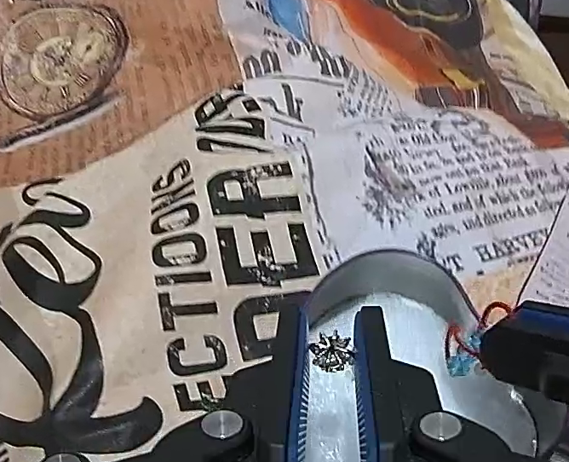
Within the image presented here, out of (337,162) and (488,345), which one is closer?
(488,345)

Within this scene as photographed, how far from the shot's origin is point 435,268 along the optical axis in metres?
0.19

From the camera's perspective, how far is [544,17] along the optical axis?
169.3 cm

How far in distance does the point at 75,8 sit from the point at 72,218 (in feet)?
0.93

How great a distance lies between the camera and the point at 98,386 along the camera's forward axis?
6.82 inches

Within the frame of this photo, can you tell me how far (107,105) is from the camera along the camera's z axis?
392 mm

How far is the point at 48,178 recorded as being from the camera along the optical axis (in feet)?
1.17

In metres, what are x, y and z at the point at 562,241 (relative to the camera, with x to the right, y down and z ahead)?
(0.139, 0.007, 0.237)

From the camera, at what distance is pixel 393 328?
0.599ft

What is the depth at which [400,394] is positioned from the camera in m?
0.09

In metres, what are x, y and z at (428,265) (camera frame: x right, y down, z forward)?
(0.053, 0.013, 0.189)

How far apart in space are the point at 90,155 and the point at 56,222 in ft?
0.43

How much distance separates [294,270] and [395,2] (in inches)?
18.01

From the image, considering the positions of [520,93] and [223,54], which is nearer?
[223,54]

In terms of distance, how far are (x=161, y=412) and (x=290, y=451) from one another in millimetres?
105

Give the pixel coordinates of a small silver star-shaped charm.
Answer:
(333, 351)

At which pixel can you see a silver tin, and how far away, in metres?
[422,287], 0.189 metres

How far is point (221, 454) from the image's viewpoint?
0.246 feet

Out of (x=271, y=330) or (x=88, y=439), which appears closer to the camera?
(x=88, y=439)
